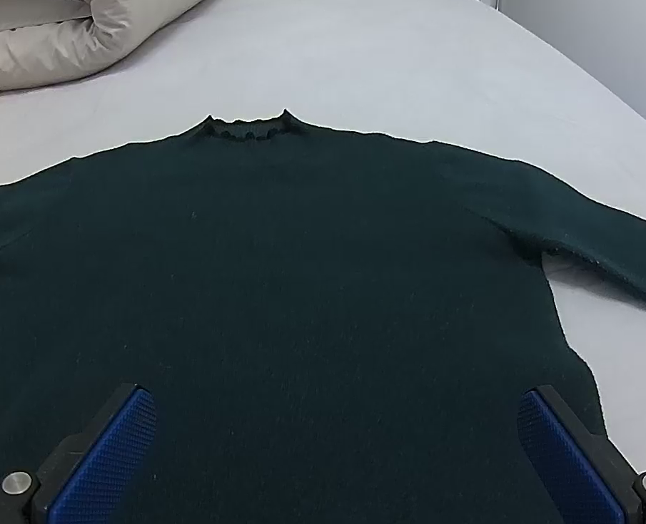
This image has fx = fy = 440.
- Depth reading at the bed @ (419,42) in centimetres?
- Roughly 82.8 centimeters.
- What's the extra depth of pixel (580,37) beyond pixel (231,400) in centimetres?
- Just about 139.3 centimeters.
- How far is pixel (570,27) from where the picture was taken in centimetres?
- That's 173.4 centimeters.
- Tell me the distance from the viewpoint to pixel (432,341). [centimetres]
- Roughly 31.3 centimeters.
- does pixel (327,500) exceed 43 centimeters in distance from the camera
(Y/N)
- N
